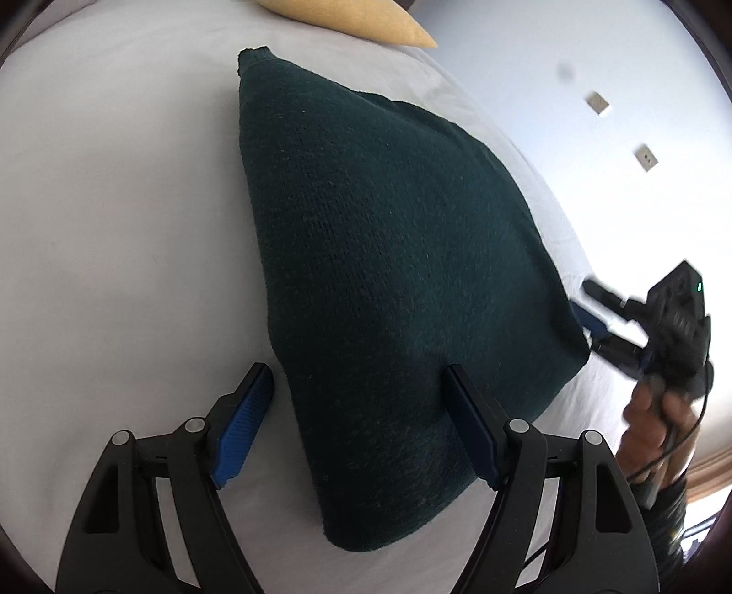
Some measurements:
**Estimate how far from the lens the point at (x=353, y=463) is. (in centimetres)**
Close to 8.3 cm.

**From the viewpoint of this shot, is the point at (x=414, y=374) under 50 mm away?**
No

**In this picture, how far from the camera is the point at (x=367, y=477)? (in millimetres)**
The camera is 83 mm from the point at (x=367, y=477).

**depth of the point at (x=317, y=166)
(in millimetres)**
Its depth is about 103 mm.

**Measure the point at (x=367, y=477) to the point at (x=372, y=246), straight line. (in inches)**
I'd say 3.2 in.

